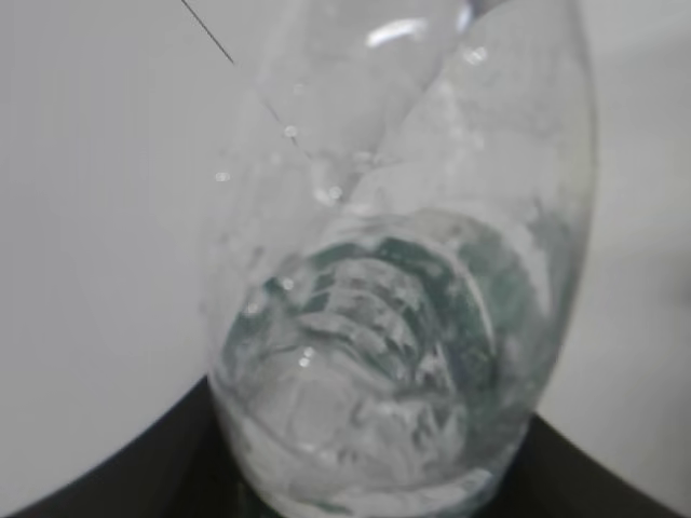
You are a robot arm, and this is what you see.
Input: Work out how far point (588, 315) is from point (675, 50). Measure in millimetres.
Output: 242 millimetres
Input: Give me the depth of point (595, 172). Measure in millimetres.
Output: 324 millimetres
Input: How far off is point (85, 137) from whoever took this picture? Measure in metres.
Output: 0.380 metres
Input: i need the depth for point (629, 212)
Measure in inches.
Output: 11.1 inches
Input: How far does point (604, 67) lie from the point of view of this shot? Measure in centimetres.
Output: 41.8 centimetres
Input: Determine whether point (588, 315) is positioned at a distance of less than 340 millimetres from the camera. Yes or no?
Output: yes
